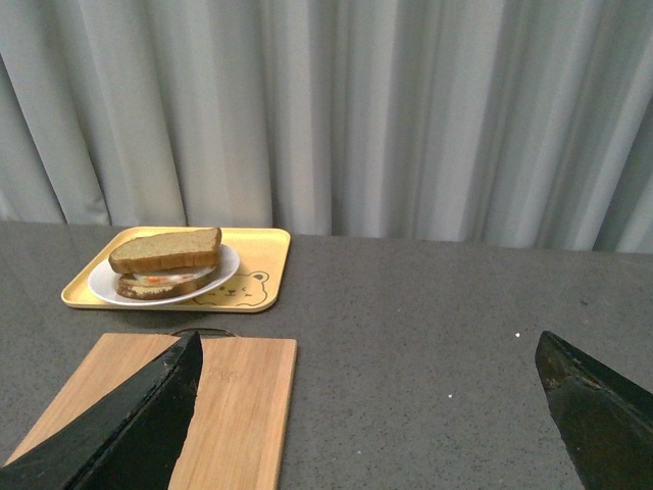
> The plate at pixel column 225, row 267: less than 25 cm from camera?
no
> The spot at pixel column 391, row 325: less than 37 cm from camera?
no
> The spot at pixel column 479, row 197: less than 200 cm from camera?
yes
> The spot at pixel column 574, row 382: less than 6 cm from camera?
no
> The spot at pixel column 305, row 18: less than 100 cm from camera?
yes
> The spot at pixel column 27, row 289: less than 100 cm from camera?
yes
